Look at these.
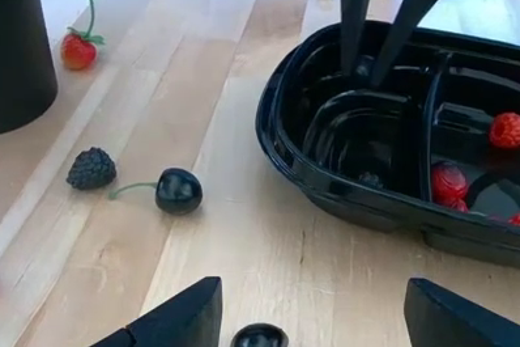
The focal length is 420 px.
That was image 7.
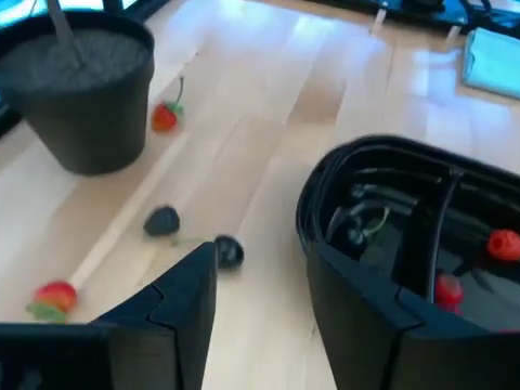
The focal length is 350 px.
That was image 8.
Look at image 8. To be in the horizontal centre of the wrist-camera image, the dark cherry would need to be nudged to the right.
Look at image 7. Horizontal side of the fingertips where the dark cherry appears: left
